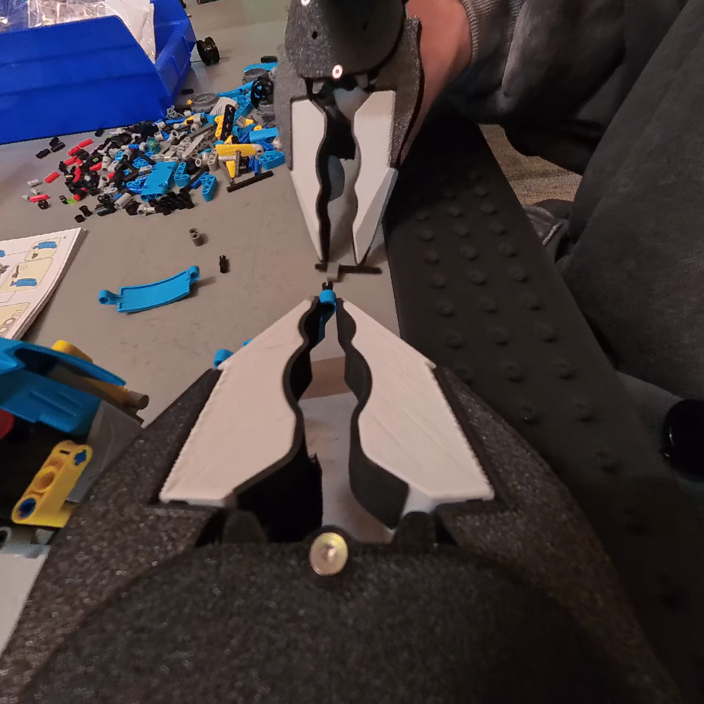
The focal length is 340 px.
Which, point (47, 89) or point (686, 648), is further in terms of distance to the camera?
point (47, 89)

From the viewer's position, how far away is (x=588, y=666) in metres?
0.045

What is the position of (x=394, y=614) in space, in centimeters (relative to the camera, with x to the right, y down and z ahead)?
(0.5, 3.5, 4.8)

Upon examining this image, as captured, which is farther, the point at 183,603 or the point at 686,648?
the point at 686,648

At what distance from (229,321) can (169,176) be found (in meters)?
0.202

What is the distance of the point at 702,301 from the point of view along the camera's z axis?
0.151 metres

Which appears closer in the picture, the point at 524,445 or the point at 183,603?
the point at 183,603

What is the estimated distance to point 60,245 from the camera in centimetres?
27.6

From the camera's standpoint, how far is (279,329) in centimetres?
11.0

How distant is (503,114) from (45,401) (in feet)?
1.121

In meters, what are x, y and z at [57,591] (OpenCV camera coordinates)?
(-0.044, 0.035, 0.050)

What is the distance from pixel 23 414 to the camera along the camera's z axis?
0.092 meters

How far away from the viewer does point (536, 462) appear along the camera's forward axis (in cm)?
7.3

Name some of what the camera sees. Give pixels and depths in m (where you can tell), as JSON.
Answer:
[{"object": "studded black mat", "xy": [476, 279], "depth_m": 0.208}, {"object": "small blue connector", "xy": [327, 296]}]

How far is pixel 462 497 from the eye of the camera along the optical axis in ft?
0.218

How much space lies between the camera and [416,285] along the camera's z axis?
0.691 feet

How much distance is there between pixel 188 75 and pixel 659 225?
0.608m

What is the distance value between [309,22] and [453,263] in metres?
0.166
